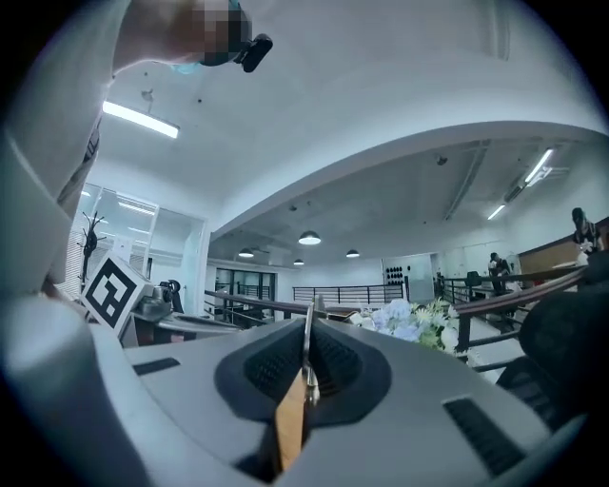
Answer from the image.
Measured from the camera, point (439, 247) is 4.6 m away.
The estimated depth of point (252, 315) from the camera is 6.7 m.
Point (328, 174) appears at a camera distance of 1.2 m.
